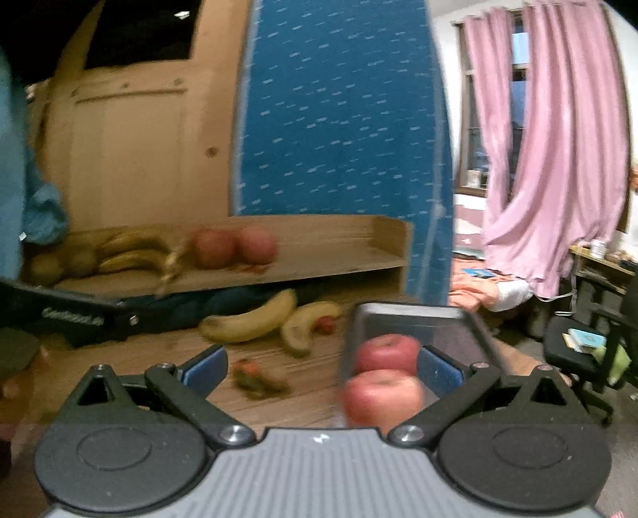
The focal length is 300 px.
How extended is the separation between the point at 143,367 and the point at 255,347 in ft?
0.460

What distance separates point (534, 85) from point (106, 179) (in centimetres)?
278.7

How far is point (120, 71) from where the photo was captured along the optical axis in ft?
1.002

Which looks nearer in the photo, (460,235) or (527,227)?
(527,227)

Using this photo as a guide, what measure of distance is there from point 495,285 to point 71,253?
1.863m

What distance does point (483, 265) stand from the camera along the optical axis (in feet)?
6.602

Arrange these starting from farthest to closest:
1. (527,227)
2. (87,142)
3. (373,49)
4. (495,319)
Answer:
1. (527,227)
2. (495,319)
3. (373,49)
4. (87,142)

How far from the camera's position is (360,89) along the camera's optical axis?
483mm

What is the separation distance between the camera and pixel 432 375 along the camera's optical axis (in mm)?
109

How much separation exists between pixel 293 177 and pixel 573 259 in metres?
1.978

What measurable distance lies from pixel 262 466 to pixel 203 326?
347mm

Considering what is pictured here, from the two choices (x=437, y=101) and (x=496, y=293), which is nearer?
(x=437, y=101)

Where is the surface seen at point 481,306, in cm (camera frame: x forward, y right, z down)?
(143.7, 87.2, 16.3)

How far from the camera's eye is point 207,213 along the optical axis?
458 mm

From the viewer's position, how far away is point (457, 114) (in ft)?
7.963

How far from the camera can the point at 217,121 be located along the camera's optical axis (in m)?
0.414

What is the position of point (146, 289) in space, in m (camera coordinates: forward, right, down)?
(0.338, -0.228, 0.017)

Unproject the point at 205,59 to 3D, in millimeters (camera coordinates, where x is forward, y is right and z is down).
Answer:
(363, -192, -360)

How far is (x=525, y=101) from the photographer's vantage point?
1754 mm

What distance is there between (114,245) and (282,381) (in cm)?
31.8

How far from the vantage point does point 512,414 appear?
54mm

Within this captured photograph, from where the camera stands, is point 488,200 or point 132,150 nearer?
point 132,150

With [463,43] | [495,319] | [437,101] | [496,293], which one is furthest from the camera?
[463,43]
